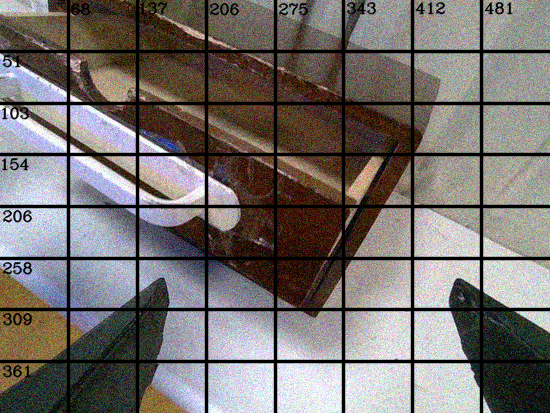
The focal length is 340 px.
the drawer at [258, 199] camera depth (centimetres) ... 18.0
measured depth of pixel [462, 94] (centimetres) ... 50.3
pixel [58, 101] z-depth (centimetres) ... 21.5
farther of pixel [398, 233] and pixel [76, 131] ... pixel [398, 233]
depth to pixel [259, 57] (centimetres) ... 25.6
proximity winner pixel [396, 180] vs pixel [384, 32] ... pixel [396, 180]
